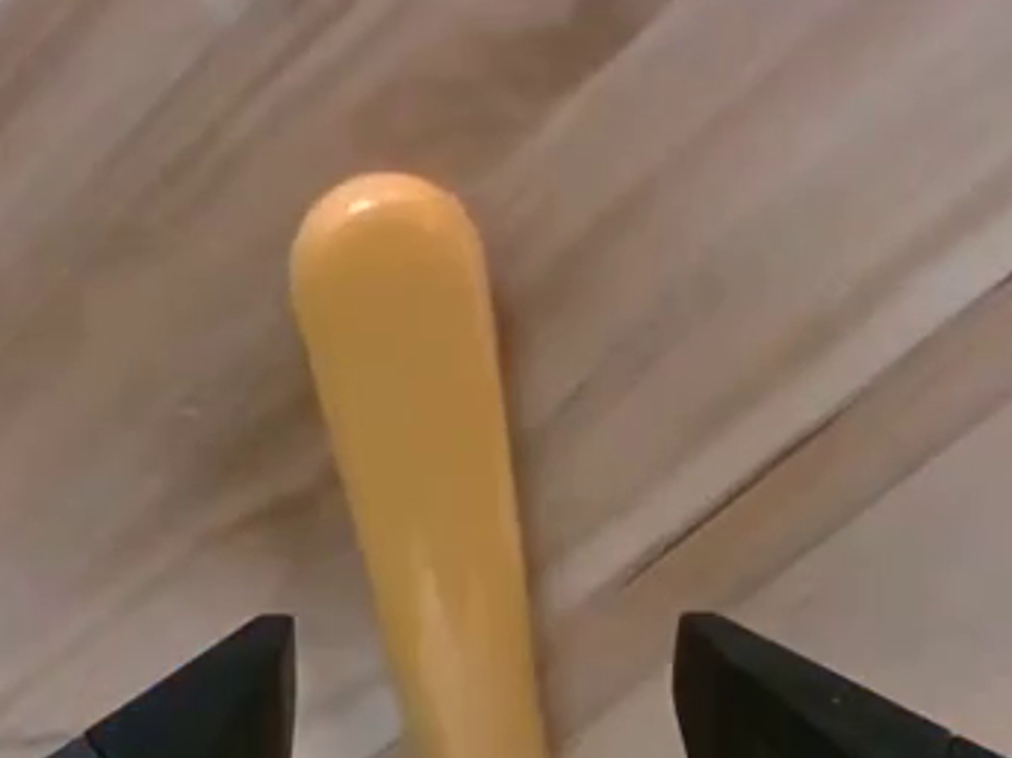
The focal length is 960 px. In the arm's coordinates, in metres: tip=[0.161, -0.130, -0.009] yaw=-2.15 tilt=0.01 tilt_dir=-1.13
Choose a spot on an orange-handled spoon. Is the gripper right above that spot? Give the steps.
Orange-handled spoon: at (429, 517)
Where the gripper would land: (493, 630)
Offset right in the image ≈ -0.008 m
Offset up in the image ≈ 0.015 m
Image right, in the arm's axes = (cos(yaw), sin(yaw)) = (cos(-2.15), sin(-2.15)) = (-0.547, -0.837)
Image up, in the arm's axes = (-sin(yaw), cos(yaw)) = (0.837, -0.547)
Move = offset right * image right + offset up * image up = -0.008 * (-0.547, -0.837) + 0.015 * (0.837, -0.547) = (0.017, -0.002) m
Target = tip + move = (0.161, -0.130) + (0.017, -0.002) = (0.178, -0.132) m
Distance to move = sqrt(0.017^2 + (-0.002)^2) = 0.017 m
Lined up (within 0.02 m)? 0.017 < 0.02, so yes
